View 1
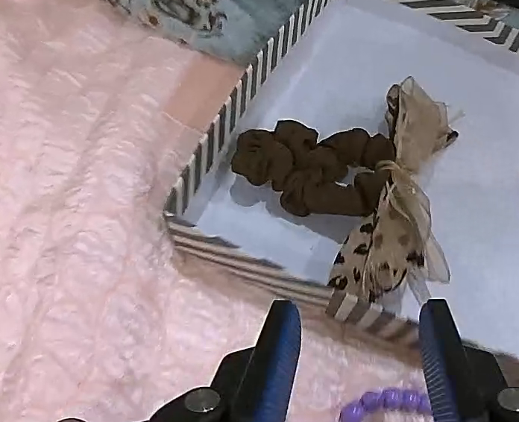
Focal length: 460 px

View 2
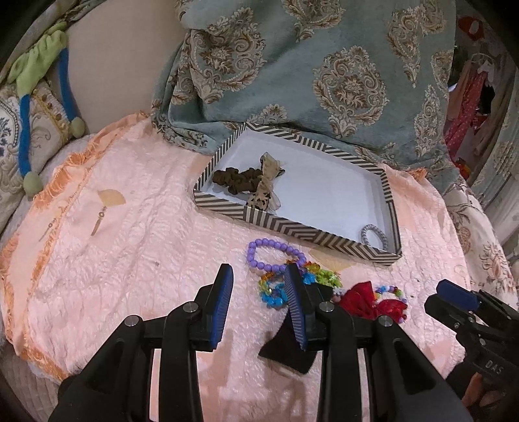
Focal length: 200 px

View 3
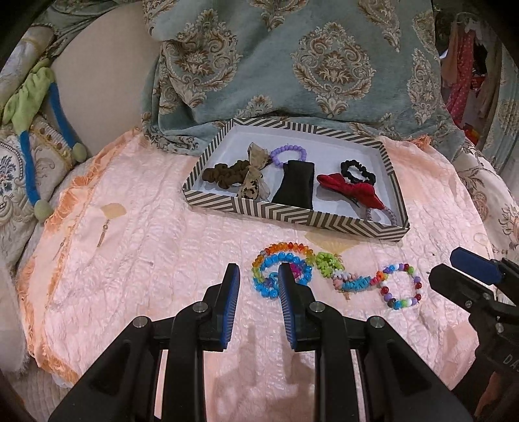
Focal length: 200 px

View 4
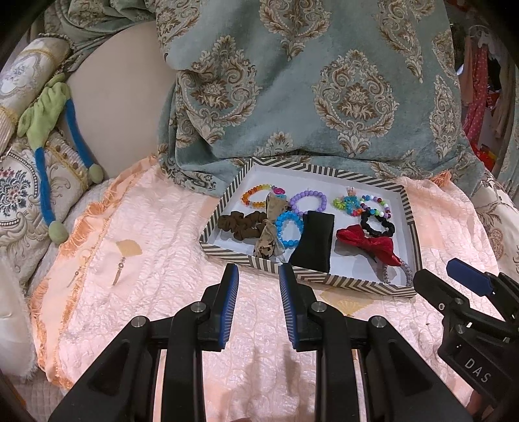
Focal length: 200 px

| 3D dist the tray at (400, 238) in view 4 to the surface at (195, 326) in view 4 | 0.352 meters. |
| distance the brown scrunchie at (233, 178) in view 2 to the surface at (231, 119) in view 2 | 0.191 meters. |
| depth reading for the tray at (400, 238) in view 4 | 0.287 meters. |
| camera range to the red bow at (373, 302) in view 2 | 0.196 meters. |
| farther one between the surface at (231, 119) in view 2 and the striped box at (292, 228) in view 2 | The surface at (231, 119) in view 2. |
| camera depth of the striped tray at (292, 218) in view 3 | 0.261 meters. |
